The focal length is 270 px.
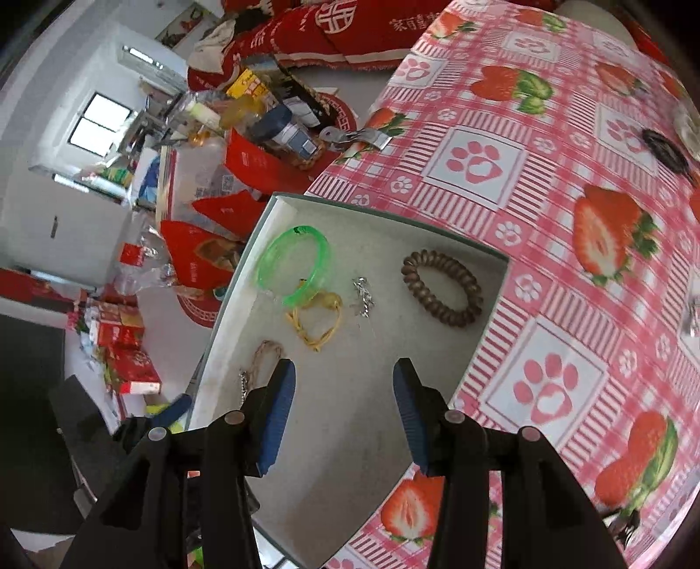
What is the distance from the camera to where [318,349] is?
21.2 centimetres

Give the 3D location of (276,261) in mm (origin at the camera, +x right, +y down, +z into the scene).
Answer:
(-63, -36, 251)

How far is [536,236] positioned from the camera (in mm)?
148

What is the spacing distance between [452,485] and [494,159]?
22.1 centimetres

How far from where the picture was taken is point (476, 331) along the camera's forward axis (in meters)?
0.154

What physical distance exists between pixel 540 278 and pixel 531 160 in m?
0.098

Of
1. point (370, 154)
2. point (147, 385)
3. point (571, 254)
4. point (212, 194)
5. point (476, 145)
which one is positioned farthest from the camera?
point (147, 385)

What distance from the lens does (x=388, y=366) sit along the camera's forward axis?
0.182 m

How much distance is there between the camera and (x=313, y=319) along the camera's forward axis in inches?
8.69

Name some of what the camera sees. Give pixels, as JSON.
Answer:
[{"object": "strawberry tablecloth", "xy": [569, 184]}]

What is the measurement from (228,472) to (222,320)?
212 millimetres

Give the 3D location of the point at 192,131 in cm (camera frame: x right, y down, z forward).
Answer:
(-56.5, -62.8, 75.0)

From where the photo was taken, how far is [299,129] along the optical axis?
0.473 metres

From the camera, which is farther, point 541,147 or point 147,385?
point 147,385

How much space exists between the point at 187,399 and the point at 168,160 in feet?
2.280

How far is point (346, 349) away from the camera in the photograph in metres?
0.201

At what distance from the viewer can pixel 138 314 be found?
191.3cm

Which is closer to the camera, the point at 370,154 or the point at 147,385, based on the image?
the point at 370,154
